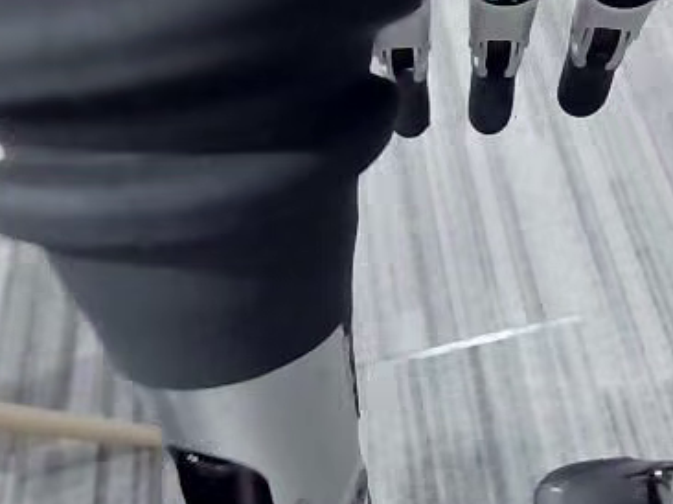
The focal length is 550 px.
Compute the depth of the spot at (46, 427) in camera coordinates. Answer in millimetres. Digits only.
607
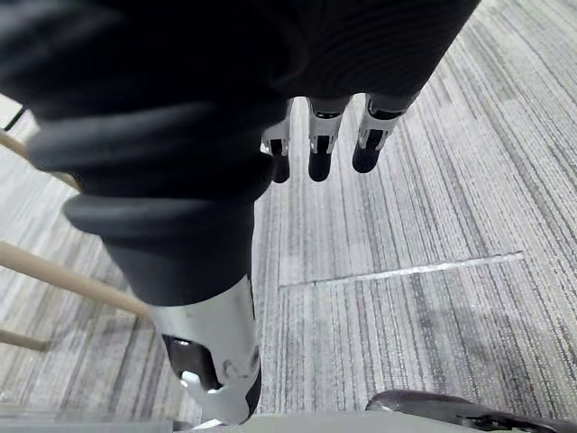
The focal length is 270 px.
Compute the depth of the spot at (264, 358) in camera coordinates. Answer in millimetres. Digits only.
372
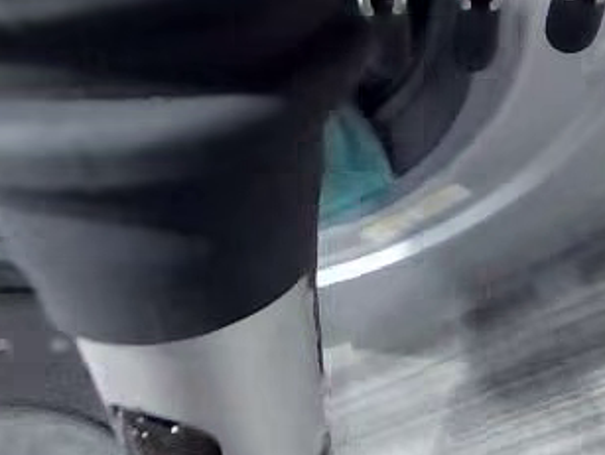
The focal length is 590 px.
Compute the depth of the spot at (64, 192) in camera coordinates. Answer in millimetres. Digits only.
66
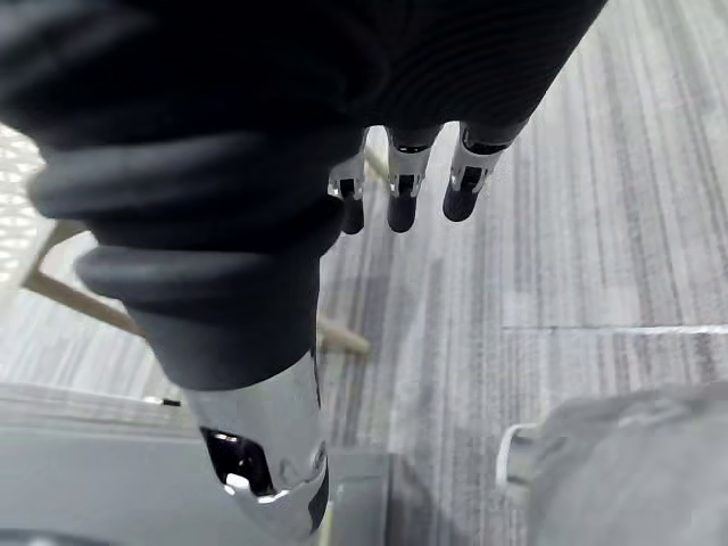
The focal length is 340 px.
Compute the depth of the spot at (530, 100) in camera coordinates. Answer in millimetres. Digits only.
76
